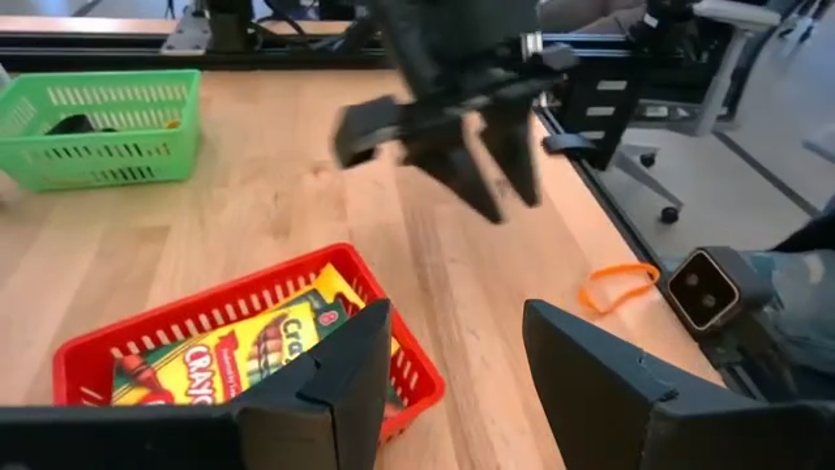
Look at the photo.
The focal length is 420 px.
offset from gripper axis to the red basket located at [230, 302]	Left by 0.12m; down by 0.06m
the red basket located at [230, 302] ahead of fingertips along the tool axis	0.11m
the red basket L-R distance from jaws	Left by 0.12m
